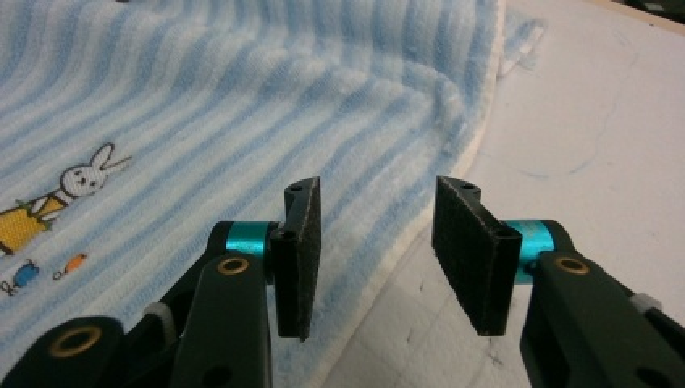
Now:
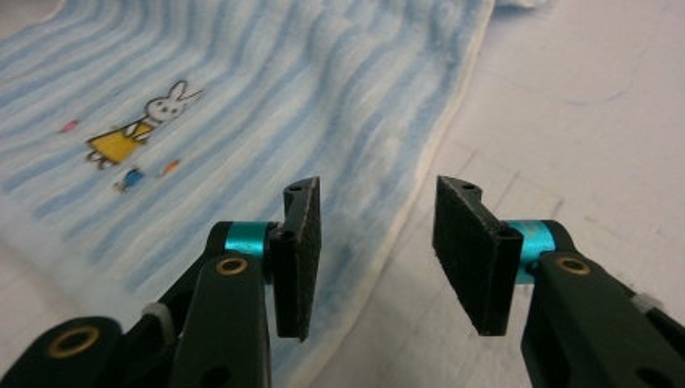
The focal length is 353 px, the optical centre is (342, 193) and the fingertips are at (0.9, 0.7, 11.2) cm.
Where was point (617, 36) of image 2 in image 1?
[584, 93]
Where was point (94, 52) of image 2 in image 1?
[11, 102]
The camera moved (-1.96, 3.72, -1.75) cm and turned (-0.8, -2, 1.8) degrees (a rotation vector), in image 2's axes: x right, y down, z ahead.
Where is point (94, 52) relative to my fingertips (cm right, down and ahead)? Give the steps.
Same point in image 1: (11, 102)
Lens distortion: small
Corrected for the turn = (11, 102) rotated by (0.8, 2, -1.8) degrees = (30, 110)
Shift in x = 30 − 94 = -64 px
Pixels from centre = 30 − 342 = -312 px
Depth = (focal length × move right − pixels from centre × move ahead) ÷ shift = (353 × (-1.96) − (-312) × (-1.75)) ÷ (-64) = (-691.88 − 546) ÷ (-64) = -1237.88 ÷ (-64) = 19.3 cm
Right of the camera ≈ -13.7 cm
Down from the camera ≈ -7.9 cm
Offset = (right, down, depth) − fingertips = (-13.7, -7.9, 19.3) − (0.9, 0.7, 11.2) = (-14.6, -8.6, 8.1) cm
If I closed now, would that point be between the fingertips? no
